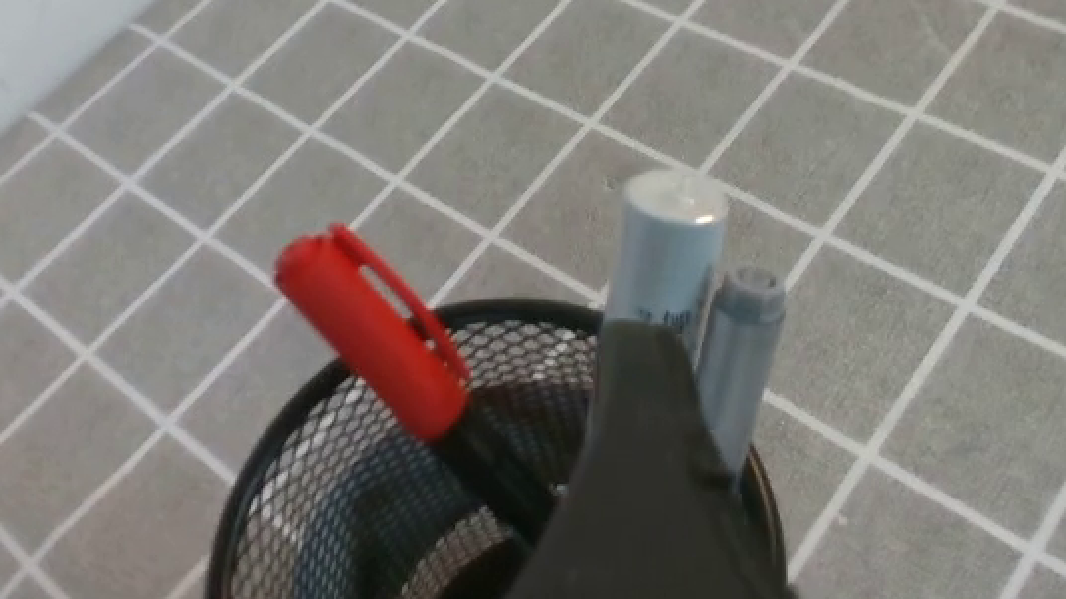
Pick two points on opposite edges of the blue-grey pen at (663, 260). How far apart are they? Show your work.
Actual size ≈ 1.4 cm
Edges: (618, 253), (714, 268)
Size in pixels = sqrt((714 - 618)^2 + (268 - 253)^2) = 97 px
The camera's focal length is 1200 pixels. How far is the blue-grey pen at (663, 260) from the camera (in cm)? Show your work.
Depth = focal length * actual size / size in pixels = 1200 * 1.4 / 97 = 17.3 cm
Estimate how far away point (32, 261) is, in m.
0.384
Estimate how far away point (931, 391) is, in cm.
29.0
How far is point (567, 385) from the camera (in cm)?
21.7
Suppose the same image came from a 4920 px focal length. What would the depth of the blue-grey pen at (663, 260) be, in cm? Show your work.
Depth = focal length * actual size / size in pixels = 4920 * 1.4 / 97 = 71.0 cm
